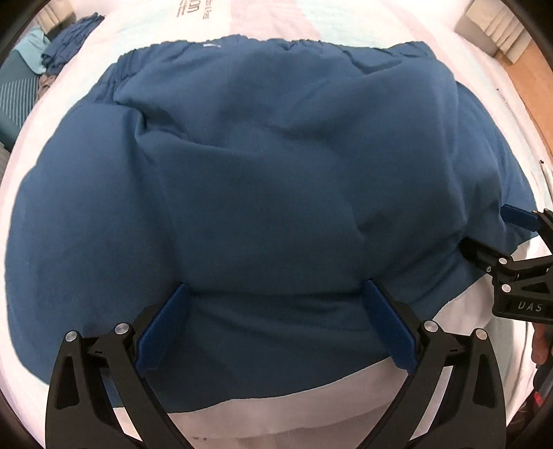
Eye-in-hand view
- What is the direct line distance between the surface at (x=286, y=239) and the surface at (x=200, y=187), in centimetres? No need to be exact. Digits only.
= 5
- What distance separates the surface at (x=309, y=161) from the surface at (x=186, y=290), in centimetres? No need to be exact. Digits only.
= 9
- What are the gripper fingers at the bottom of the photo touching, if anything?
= They appear to be touching the dark blue fabric.
- distance the blue garment seen at (x=269, y=194) and the surface at (x=213, y=261)
Give it in centimetres. No need to be exact. Digits only.
= 4
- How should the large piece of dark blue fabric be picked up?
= Pinch a fold or edge gently and lift slowly.
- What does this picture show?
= A dark blue piece of fabric is bunched up on a pale surface, with black gripper parts reaching in from the bottom and right edges and more cloth in the top left corner.
- distance from camera to the surface at (x=208, y=344), in centimetres? No need to be exact. Digits only.
= 9
